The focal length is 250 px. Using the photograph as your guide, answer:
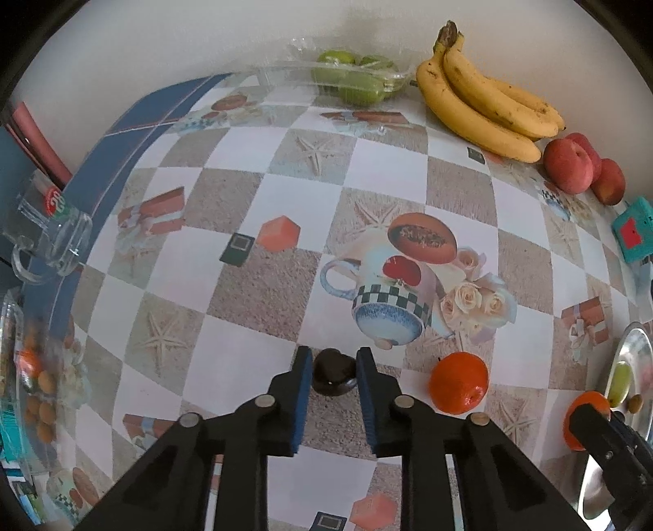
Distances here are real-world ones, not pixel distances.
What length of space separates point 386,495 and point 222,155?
310 millimetres

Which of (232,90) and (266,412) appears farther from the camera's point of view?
(232,90)

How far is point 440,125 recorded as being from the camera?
225 mm

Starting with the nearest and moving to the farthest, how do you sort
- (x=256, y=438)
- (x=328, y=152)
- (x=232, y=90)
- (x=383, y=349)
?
1. (x=256, y=438)
2. (x=383, y=349)
3. (x=328, y=152)
4. (x=232, y=90)

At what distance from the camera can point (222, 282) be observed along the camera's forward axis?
6.53 inches

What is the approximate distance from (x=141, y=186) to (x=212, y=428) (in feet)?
0.869

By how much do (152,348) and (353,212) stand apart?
0.604 feet

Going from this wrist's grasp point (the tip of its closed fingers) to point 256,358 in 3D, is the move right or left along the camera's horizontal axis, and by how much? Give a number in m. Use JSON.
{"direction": "left", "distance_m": 0.046}

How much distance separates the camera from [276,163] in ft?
0.650

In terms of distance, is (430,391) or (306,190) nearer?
(430,391)

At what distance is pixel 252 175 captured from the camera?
195 millimetres

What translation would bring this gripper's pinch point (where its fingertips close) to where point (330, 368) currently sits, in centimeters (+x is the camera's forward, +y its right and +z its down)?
(0.1, 0.0, 1.0)

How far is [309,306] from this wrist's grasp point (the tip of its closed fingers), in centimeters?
3.9

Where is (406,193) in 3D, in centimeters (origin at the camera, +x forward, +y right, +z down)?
(18.6, 6.1, -7.5)

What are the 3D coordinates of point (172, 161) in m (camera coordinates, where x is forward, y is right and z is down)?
(0.205, -0.170, -0.135)

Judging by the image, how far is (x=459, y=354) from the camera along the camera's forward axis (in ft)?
0.410

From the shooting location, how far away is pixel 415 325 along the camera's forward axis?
0.508ft

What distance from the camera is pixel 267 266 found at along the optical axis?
169mm

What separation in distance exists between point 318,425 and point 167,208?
0.718ft

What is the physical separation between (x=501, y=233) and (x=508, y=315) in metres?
0.071

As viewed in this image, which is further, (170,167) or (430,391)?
(170,167)

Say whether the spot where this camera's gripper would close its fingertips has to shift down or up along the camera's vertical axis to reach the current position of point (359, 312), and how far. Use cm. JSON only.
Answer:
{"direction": "up", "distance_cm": 1.9}

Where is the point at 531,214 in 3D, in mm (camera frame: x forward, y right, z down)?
(182, 199, -72)

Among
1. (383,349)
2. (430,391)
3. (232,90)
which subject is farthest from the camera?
(232,90)

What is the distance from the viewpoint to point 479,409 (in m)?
0.134

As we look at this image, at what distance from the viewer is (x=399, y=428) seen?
7.0 cm

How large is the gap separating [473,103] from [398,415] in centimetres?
29.6
